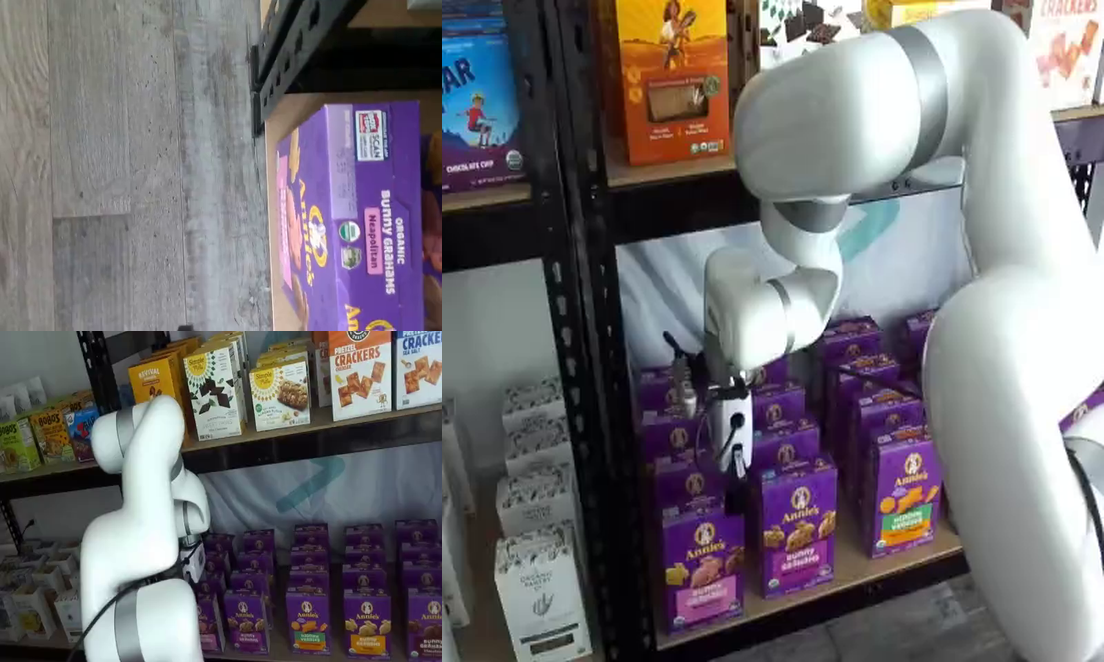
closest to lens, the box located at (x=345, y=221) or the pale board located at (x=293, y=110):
box
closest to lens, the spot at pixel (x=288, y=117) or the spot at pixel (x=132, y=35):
spot at pixel (x=288, y=117)
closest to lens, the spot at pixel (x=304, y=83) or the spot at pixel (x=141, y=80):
spot at pixel (x=304, y=83)
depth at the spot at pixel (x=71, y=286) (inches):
18.0
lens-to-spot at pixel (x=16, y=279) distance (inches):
17.9
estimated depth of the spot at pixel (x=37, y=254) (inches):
18.1
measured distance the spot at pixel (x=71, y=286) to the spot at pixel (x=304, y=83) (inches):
12.8
